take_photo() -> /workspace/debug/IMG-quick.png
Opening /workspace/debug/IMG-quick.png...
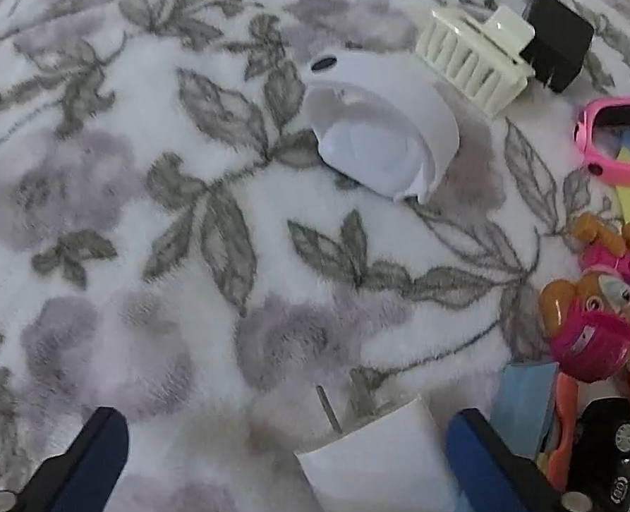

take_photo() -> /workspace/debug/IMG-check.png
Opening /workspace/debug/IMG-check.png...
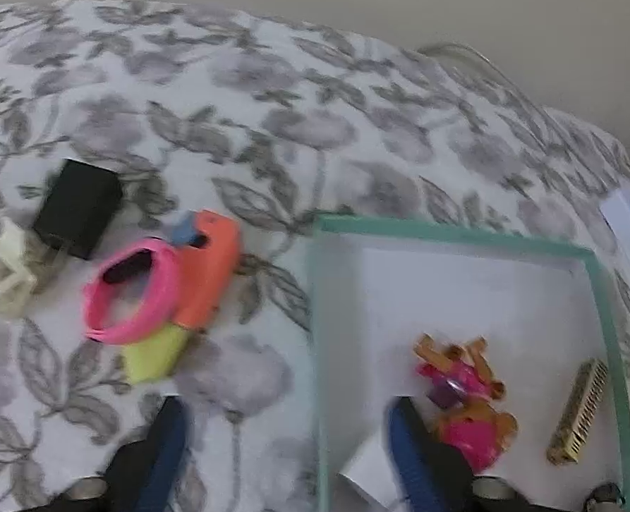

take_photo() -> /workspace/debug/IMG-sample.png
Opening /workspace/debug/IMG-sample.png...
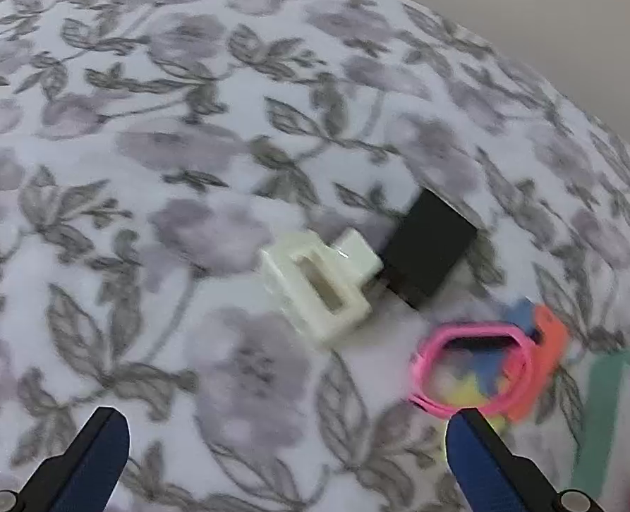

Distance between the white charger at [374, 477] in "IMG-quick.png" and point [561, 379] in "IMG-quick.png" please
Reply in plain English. Looks like 70 mm.
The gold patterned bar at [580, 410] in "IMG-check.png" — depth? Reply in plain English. Maybe 236 mm.
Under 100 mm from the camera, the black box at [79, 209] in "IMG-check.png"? no
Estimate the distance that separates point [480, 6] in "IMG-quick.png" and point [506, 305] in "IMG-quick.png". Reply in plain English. Just about 182 mm.
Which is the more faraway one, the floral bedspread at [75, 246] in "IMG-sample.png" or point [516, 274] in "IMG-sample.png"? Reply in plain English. The farther one is point [516, 274] in "IMG-sample.png".
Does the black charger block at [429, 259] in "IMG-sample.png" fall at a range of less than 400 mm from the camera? yes
